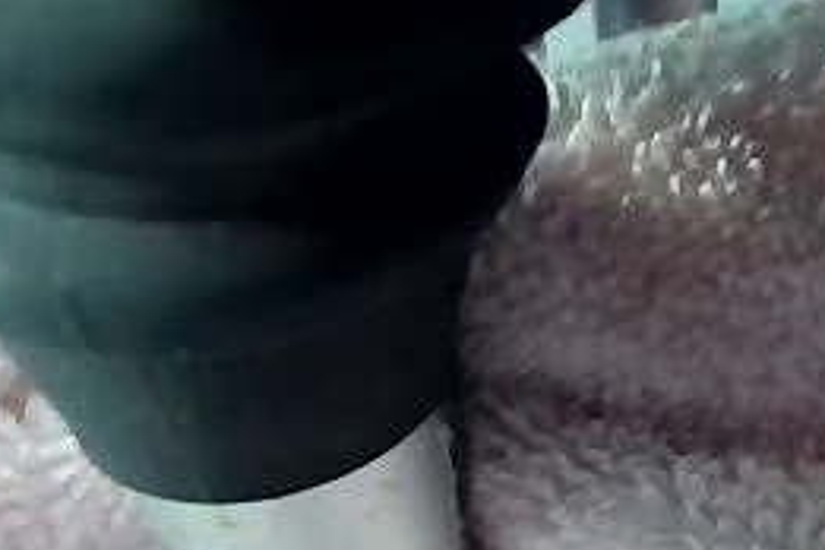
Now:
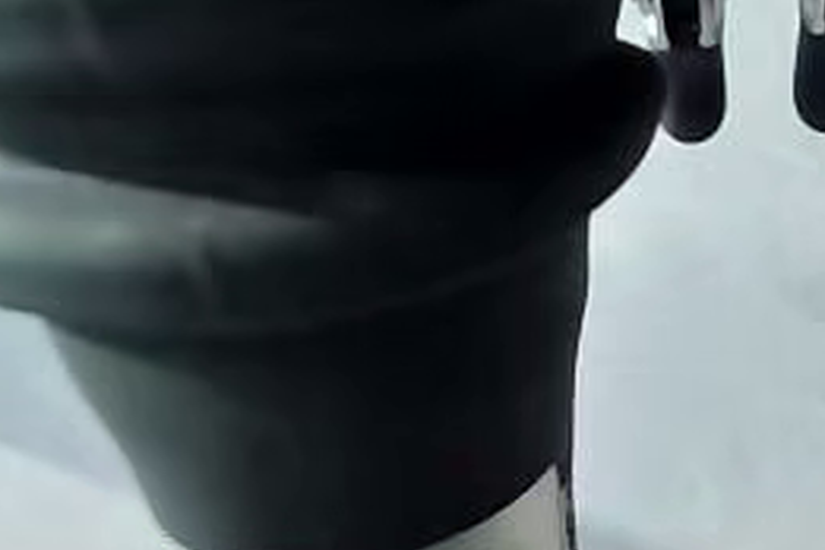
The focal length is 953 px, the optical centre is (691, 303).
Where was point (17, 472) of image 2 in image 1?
out of view
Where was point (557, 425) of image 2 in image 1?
on the gripper
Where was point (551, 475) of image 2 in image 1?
on the gripper
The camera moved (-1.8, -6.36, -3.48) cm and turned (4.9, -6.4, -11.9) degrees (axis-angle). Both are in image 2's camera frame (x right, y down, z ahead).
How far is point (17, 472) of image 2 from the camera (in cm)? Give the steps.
Same point in image 1: out of view, so can't triangulate
Depth by eye ~ 19.1 cm
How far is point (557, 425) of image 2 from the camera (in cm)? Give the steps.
Same point in image 1: it moves with the camera, so can't triangulate
Depth by eye ~ 6.5 cm
